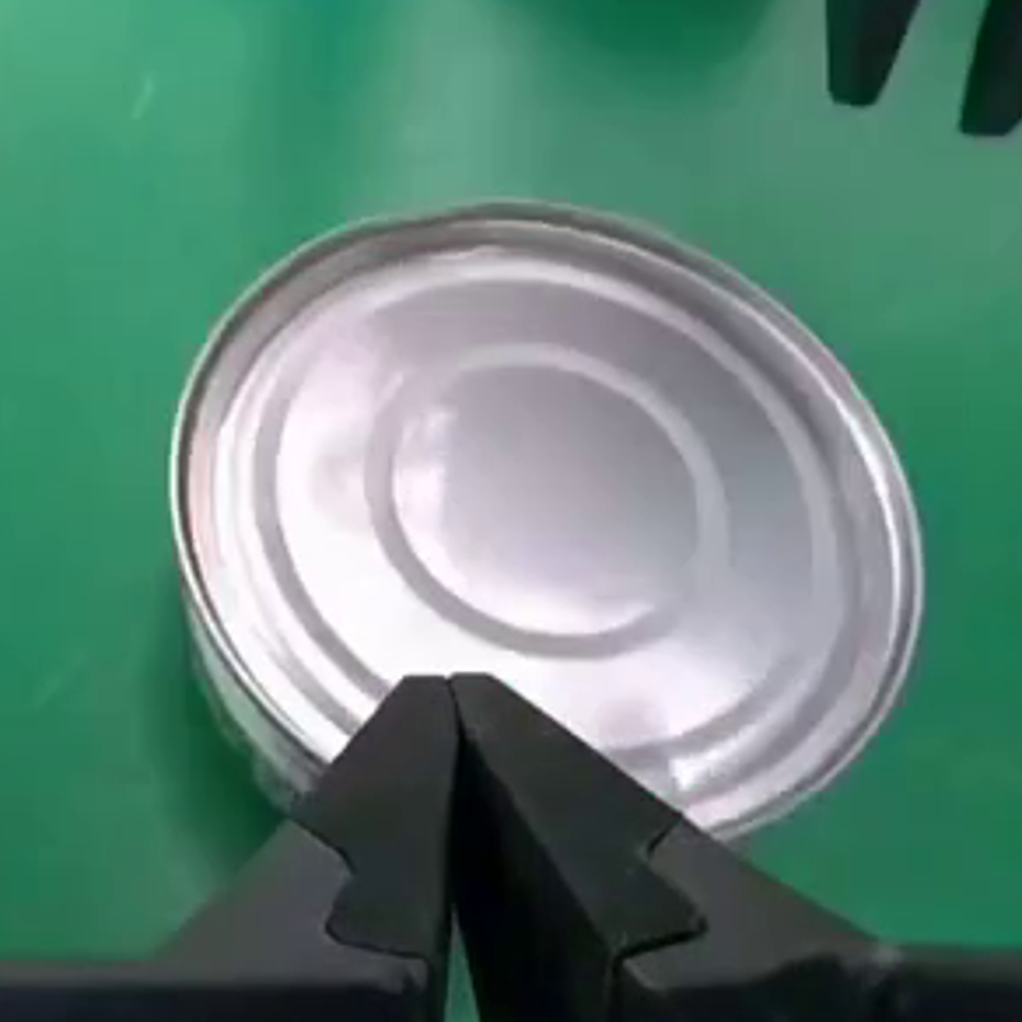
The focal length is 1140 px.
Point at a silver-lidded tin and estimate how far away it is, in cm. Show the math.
Position in the image: (537, 467)
Endpoints: (174, 476), (919, 547)
Size in pixels = √((919 - 174)² + (547 - 476)²) = 748 px
Real size ≈ 8.0 cm
Depth = focal length · real size / size in pixels = 1140 · 8.0 / 748 = 12.2 cm
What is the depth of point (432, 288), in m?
0.135
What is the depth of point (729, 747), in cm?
11.1
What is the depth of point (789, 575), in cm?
11.9
